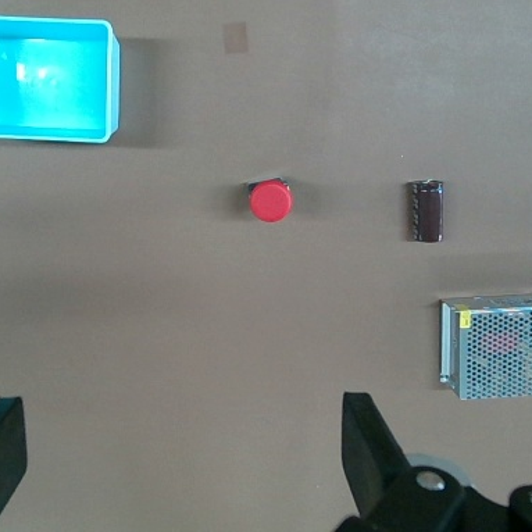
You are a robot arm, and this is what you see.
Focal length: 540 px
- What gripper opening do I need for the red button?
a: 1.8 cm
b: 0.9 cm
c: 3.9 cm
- c
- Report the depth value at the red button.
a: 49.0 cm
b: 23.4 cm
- a
